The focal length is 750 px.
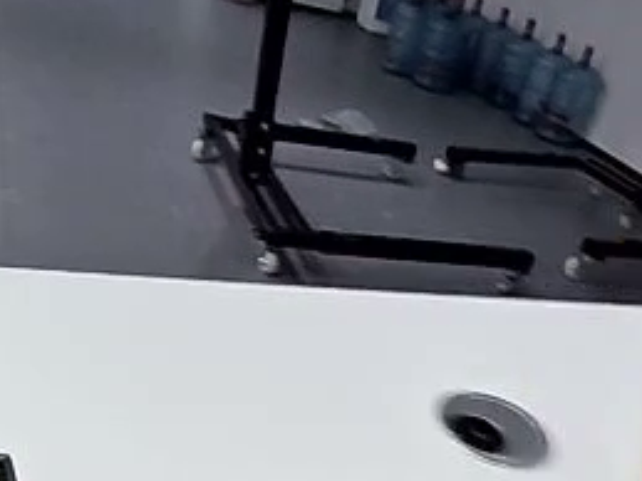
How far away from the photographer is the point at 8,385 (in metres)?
0.308

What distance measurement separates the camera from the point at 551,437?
0.358 m

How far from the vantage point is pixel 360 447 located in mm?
319

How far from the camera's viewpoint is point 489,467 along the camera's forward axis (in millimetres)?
325

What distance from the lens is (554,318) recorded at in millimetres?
482

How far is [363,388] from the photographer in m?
0.361

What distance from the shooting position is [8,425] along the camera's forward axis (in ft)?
0.938

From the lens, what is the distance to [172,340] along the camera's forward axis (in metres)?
0.362
